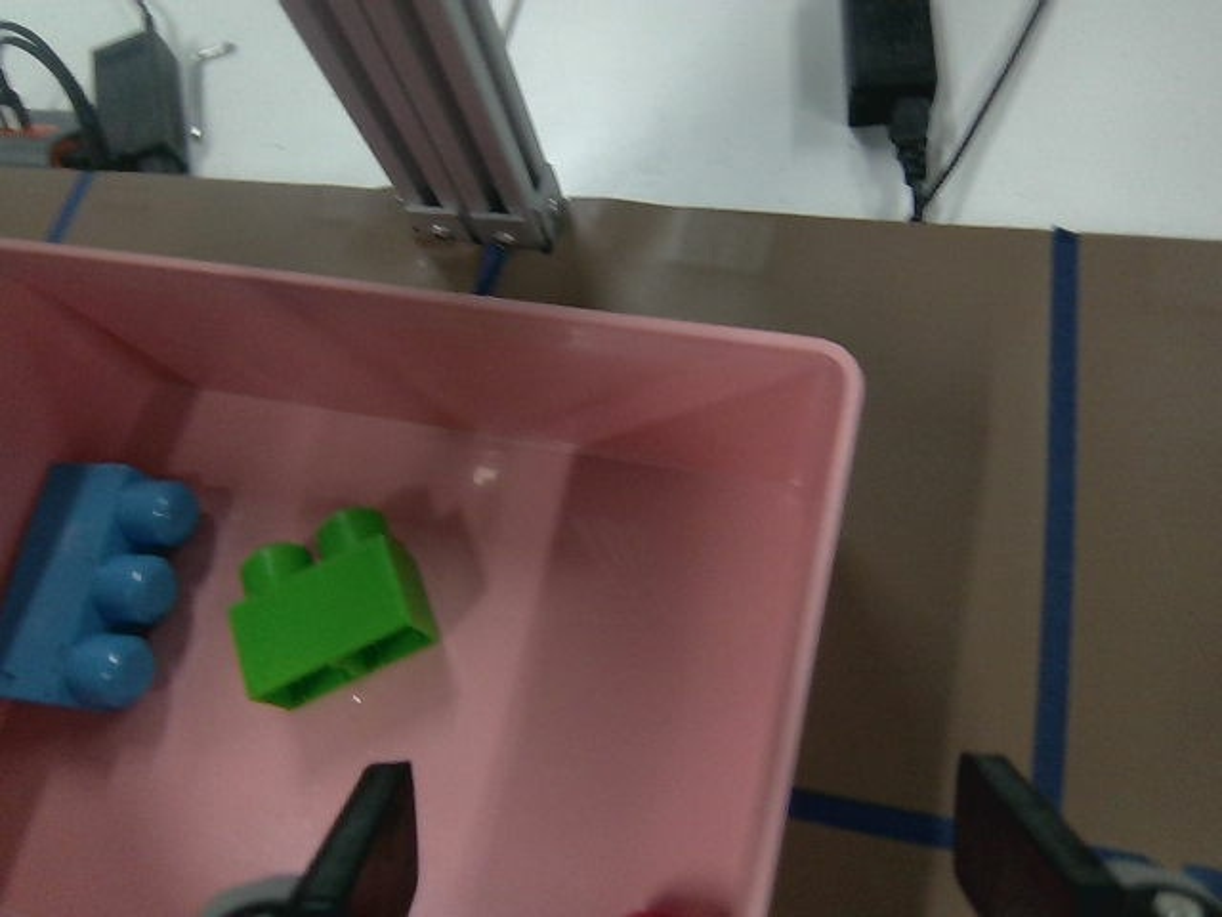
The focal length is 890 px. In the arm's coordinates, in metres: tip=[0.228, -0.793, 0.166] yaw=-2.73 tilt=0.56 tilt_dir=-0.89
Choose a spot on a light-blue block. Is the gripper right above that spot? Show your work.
Light-blue block: pixel (90, 583)
Spot straight below the gripper: (732, 815)
Error right in the image ≈ -0.239 m
Error up in the image ≈ 0.088 m
Image right, in the arm's axes = (cos(yaw), sin(yaw)) = (cos(-2.73), sin(-2.73)) = (-0.916, -0.400)
Image up, in the arm's axes = (-sin(yaw), cos(yaw)) = (0.400, -0.916)
Move = error right · image right + error up · image up = -0.239 · (-0.916, -0.400) + 0.088 · (0.400, -0.916) = (0.254, 0.015) m
New position = tip + move = (0.228, -0.793) + (0.254, 0.015) = (0.482, -0.778) m
Distance to move = √(0.254² + 0.015²) = 0.254 m
Lined up (within 0.02 m)? 0.254 ≥ 0.02, so no
